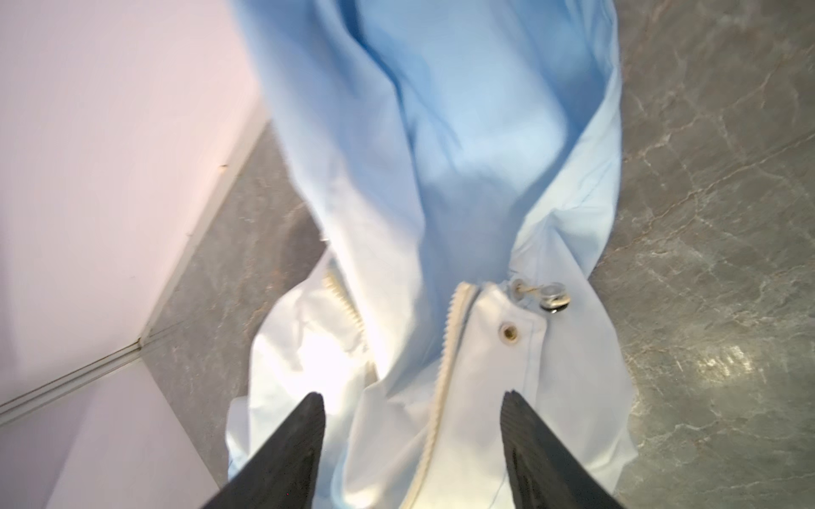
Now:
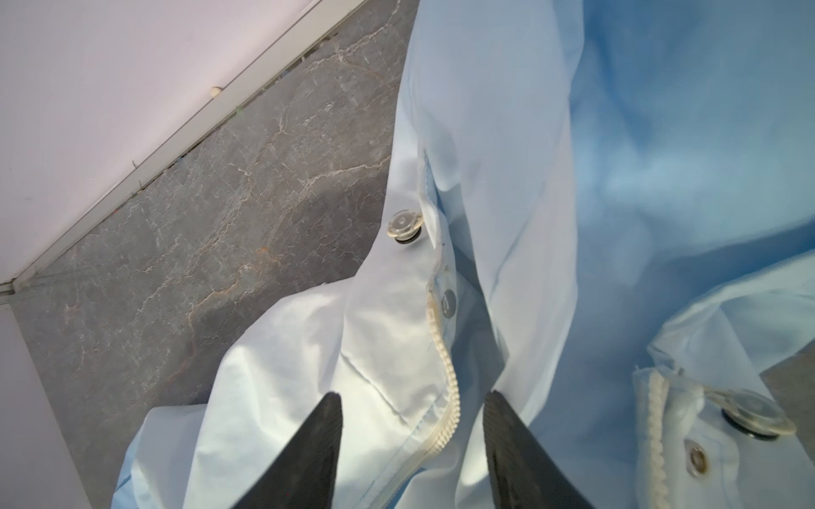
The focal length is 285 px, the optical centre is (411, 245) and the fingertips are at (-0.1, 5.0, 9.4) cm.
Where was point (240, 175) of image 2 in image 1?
[249, 223]
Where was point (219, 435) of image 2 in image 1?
[261, 396]
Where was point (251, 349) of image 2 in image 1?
[264, 335]
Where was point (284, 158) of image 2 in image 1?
[271, 203]
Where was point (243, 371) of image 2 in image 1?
[264, 351]
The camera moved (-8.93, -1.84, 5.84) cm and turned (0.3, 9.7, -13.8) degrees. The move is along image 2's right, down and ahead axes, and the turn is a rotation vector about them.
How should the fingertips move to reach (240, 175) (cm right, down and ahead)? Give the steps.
Match in image 1: (249, 223)
Lens distortion: small
With the camera's turn undone = (249, 223) rotated by (-0.3, -9.7, 13.8) degrees = (190, 173)
Shift in x = 190 - 240 = -50 px
Pixels from centre = 190 - 411 = -221 px
Depth = (focal length * move right - pixels from centre * move ahead) / shift = (285 * (-8.93) - (-221) * 5.84) / (-50) = (-2545.05 - (-1290.64)) / (-50) = -1254.41 / (-50) = 25.1 cm
Right of the camera ≈ -15.0 cm
Down from the camera ≈ -5.8 cm
From the fingertips = (right, down, depth) - fingertips = (-15.0, -5.8, 25.1) - (-0.1, 5.0, 9.4) = (-14.9, -10.8, 15.7) cm
Between the fingers? no
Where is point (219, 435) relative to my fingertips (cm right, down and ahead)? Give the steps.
Match in image 1: (261, 396)
Lens distortion: small
With the camera's turn undone = (261, 396) rotated by (-0.3, -9.7, 13.8) degrees = (154, 366)
Shift in y = 366 - 435 = -69 px
Pixels from centre = 366 - 245 = 121 px
Depth = (focal length * move down - pixels from centre * move ahead) / shift = (285 * (-1.84) - 121 * 5.84) / (-69) = (-524.4 - 706.64) / (-69) = -1231.04 / (-69) = 17.8 cm
Right of the camera ≈ -12.0 cm
Down from the camera ≈ 11.2 cm
From the fingertips = (right, down, depth) - fingertips = (-12.0, 11.2, 17.8) - (-0.1, 5.0, 9.4) = (-11.9, 6.2, 8.4) cm
Between the fingers? no
